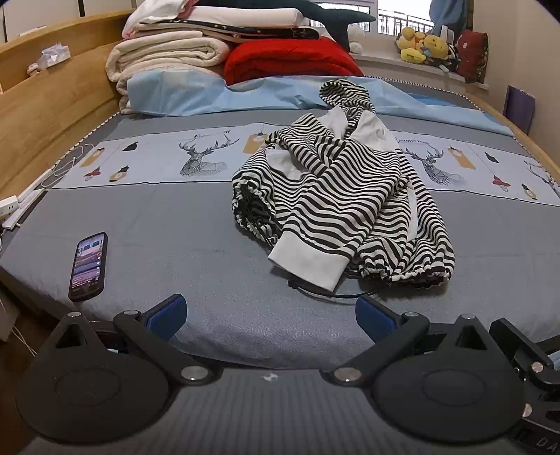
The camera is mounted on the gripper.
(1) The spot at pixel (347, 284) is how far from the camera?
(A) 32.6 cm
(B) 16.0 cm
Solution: A
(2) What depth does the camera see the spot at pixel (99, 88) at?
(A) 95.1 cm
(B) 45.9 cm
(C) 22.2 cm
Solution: A
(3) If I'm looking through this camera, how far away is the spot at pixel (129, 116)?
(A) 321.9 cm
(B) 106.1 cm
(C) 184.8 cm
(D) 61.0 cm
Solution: B
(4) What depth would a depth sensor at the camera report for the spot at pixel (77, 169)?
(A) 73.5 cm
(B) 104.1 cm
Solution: A
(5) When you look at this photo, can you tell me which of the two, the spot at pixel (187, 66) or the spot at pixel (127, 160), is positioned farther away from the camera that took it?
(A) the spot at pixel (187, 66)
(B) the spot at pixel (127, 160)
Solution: A
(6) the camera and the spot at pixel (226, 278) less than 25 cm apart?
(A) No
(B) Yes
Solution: A
